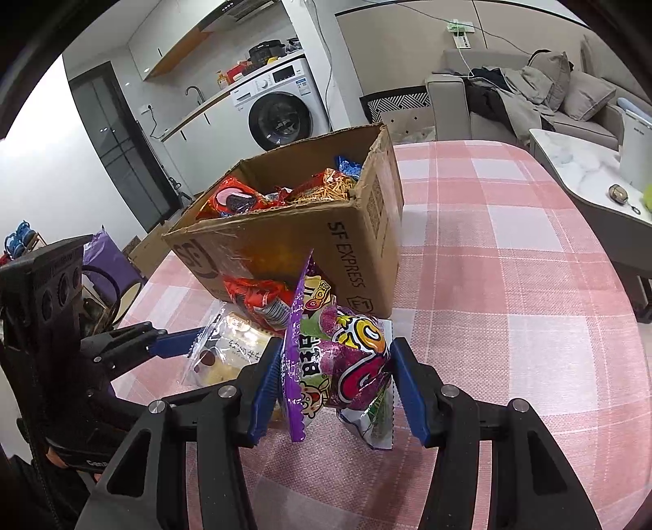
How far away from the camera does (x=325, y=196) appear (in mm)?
183

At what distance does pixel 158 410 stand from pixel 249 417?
3.4cm

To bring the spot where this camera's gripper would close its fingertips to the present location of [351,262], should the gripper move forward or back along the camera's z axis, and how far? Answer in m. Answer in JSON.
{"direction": "forward", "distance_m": 0.037}

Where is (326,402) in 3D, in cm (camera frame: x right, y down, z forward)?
(-0.6, 5.9, 11.3)

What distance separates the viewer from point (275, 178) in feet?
1.097

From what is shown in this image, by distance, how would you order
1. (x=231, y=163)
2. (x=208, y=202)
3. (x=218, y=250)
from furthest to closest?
(x=231, y=163), (x=208, y=202), (x=218, y=250)

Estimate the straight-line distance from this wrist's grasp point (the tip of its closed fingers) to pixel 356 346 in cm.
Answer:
1.4

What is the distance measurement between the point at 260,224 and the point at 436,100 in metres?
1.504

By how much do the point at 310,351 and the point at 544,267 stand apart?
0.793 ft

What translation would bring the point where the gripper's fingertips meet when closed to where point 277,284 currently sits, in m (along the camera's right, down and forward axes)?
(-0.047, -0.036, 0.058)

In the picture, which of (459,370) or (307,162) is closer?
(459,370)

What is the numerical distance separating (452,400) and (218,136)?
2.688m

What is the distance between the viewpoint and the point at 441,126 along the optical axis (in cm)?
121.4

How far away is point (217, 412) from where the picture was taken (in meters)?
0.067

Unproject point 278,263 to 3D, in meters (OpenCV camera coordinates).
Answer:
(-0.046, -0.015, 0.191)

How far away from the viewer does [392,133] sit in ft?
6.726

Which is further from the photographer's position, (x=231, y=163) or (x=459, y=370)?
(x=231, y=163)

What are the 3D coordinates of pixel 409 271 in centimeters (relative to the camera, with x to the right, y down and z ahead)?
(7.2, -1.1, 24.5)

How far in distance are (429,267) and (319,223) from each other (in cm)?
14.1

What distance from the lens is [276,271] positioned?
201mm

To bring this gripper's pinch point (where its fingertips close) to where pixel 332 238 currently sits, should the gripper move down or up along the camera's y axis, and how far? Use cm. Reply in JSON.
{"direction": "up", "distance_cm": 6.4}

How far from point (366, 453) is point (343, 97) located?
6.760 feet

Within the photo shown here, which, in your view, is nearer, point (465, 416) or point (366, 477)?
point (465, 416)

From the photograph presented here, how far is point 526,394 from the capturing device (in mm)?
130

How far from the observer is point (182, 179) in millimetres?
2486

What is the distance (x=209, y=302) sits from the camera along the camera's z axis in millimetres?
308

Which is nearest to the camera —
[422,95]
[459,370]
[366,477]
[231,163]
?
[366,477]
